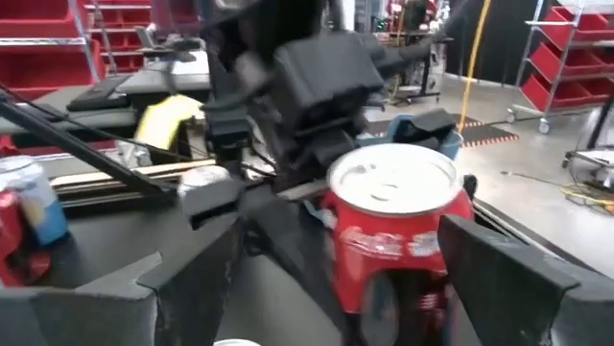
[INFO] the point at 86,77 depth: 1973 millimetres
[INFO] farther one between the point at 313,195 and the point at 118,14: the point at 118,14
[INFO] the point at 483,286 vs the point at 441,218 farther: the point at 441,218
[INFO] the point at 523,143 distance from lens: 3160 millimetres
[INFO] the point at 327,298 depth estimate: 158 millimetres
